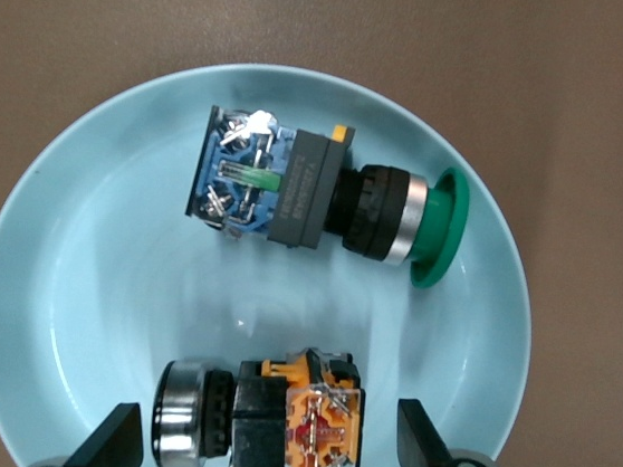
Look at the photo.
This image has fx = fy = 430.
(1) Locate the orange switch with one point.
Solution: (264, 420)
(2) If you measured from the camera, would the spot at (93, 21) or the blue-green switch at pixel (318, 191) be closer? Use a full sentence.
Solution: Of the spot at (93, 21) and the blue-green switch at pixel (318, 191), the one in front from the camera's view is the blue-green switch at pixel (318, 191).
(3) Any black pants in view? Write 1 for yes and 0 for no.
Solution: 0
